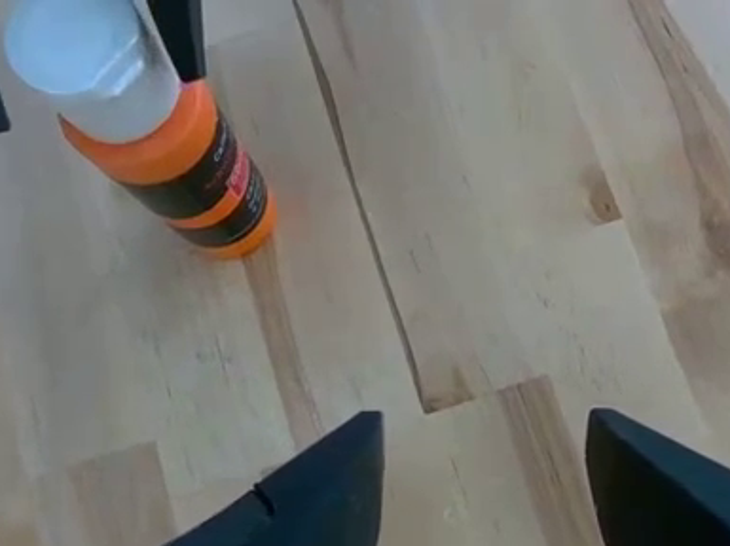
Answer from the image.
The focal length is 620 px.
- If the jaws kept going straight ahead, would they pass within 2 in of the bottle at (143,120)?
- No.
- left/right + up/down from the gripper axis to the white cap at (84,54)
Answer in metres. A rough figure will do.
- Left by 0.08 m / up by 0.07 m.
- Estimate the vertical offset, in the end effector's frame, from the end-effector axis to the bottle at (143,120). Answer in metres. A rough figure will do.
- Up by 0.05 m.
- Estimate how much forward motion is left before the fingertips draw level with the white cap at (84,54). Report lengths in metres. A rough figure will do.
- 0.04 m.
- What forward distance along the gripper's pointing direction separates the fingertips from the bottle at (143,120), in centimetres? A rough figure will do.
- 5 cm.
